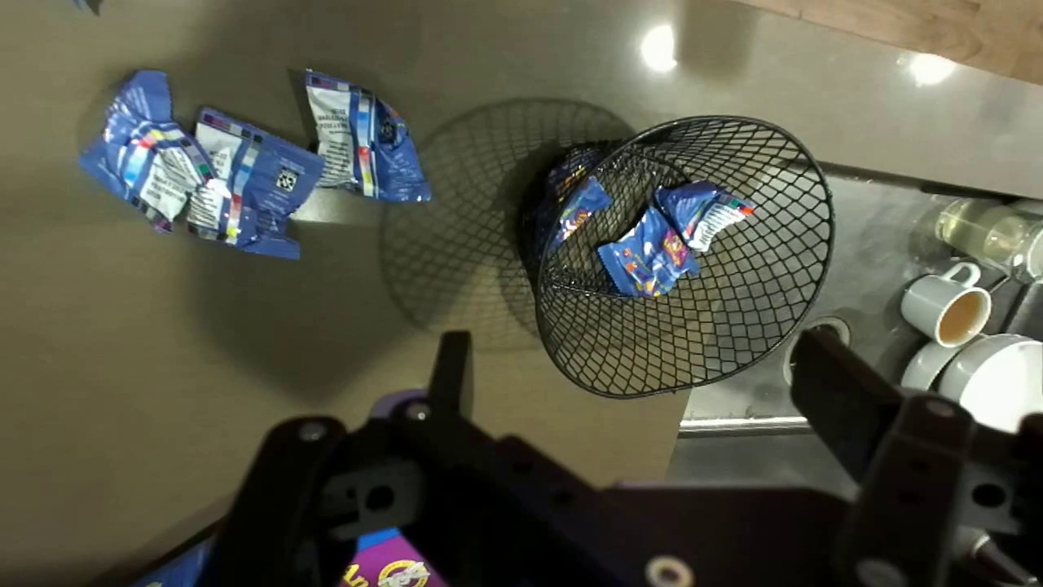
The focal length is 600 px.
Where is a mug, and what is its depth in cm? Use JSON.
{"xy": [950, 306], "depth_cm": 78.5}
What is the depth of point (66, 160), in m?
0.328
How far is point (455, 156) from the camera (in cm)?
39.1
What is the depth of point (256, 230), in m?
0.355
